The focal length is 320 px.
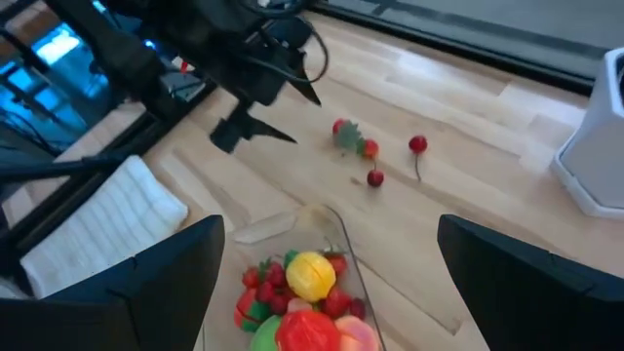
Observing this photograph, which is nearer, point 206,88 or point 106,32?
point 106,32

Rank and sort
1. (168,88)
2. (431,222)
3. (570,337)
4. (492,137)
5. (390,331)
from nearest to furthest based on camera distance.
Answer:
(570,337)
(390,331)
(431,222)
(492,137)
(168,88)

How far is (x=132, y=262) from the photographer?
0.231 feet

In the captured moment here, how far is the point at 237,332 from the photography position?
0.39 metres

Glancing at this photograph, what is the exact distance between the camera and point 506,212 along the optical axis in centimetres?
37.5

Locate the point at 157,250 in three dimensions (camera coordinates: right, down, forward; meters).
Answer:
(-0.037, 0.019, 0.077)

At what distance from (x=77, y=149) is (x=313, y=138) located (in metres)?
0.52

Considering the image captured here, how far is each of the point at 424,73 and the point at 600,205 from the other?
0.968ft

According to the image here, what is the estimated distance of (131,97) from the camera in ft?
1.78

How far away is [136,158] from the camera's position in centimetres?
53.8

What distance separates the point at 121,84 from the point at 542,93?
640 mm

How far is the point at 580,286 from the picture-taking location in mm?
61

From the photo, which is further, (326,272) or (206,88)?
(206,88)

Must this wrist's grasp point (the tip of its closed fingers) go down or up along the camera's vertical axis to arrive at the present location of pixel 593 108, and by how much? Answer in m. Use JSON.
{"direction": "up", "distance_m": 0.082}

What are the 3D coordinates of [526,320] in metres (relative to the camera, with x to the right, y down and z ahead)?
(0.049, 0.034, 0.072)

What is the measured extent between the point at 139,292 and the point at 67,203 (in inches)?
25.34

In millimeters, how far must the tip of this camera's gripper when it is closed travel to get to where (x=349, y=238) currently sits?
310

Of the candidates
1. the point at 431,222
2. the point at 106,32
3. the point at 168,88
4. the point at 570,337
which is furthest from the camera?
the point at 168,88

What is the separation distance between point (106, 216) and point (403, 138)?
476 millimetres

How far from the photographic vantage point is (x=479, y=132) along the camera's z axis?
438 millimetres

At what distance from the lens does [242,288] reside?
1.357 ft

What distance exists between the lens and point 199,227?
0.303 feet

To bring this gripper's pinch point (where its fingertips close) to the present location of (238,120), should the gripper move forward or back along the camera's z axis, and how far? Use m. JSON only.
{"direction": "forward", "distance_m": 0.262}

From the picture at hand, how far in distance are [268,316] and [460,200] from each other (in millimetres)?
271

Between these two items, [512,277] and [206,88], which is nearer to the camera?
[512,277]

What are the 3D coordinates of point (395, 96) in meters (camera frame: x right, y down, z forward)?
(0.136, -0.124, 0.510)

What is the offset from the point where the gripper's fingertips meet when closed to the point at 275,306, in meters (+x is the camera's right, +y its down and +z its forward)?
(-0.049, 0.128, 0.240)
